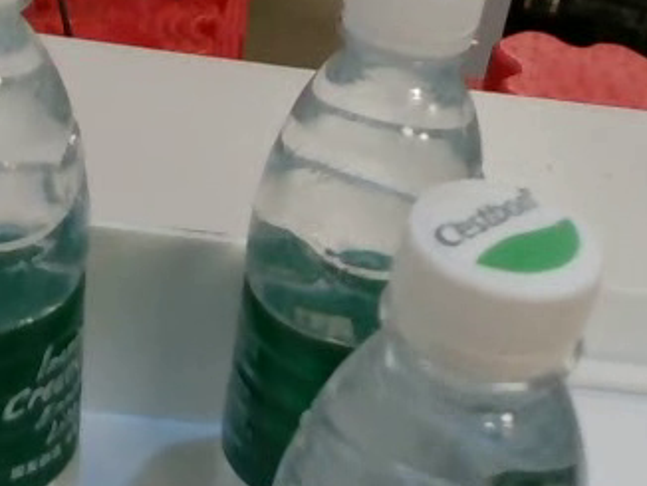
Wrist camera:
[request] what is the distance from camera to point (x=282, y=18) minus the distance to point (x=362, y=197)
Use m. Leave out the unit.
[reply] 1.650
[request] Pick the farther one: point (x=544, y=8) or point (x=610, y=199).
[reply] point (x=544, y=8)
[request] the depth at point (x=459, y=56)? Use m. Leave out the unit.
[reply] 0.275
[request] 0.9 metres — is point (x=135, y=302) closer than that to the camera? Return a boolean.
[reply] true
